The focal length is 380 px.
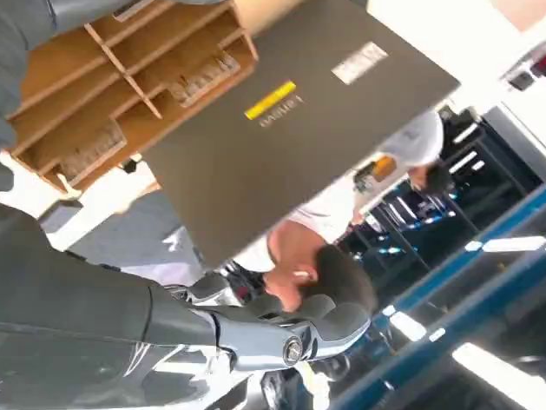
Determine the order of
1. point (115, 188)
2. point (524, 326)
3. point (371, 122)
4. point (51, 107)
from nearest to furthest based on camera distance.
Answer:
point (51, 107), point (371, 122), point (115, 188), point (524, 326)

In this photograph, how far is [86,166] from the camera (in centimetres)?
28.1

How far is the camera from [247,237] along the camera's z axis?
421 mm

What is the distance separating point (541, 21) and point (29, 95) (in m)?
0.608

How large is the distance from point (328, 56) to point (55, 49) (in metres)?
0.330

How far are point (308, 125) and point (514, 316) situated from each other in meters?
3.807

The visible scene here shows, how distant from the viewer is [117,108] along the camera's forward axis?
30.2 cm

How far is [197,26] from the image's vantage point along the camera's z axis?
0.943 ft

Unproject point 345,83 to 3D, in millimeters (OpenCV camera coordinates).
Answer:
(91, -151, 469)

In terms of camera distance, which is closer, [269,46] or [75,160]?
[75,160]

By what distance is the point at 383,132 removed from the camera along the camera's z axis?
431 millimetres

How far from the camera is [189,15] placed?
28.5 cm

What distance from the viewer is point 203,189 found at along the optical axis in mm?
462

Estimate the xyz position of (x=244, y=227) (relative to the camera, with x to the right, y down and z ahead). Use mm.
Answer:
(-33, 25, 428)

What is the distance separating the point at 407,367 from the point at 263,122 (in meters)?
3.809

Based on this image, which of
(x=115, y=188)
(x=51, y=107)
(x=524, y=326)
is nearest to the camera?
(x=51, y=107)

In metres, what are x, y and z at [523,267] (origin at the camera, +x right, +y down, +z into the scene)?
(2.367, 0.586, 3.544)

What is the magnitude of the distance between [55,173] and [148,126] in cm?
8.7

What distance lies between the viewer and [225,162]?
18.44 inches

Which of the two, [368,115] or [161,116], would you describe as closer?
[161,116]

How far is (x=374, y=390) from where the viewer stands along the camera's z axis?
366.0 centimetres

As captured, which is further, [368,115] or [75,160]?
[368,115]

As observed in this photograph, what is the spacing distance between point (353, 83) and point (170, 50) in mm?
245
